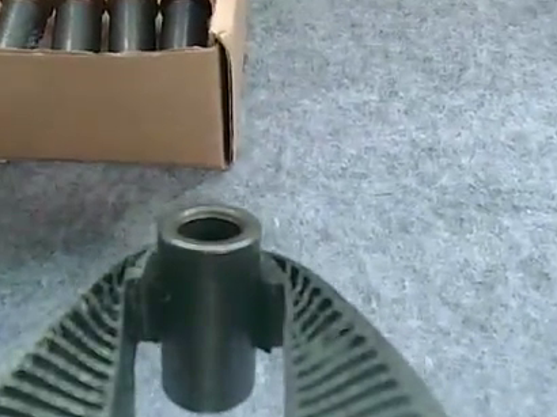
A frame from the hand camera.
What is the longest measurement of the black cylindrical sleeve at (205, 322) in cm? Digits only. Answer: 3.8
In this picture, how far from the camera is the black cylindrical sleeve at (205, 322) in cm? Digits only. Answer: 11.1
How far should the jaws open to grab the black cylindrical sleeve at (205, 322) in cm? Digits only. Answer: 1.7
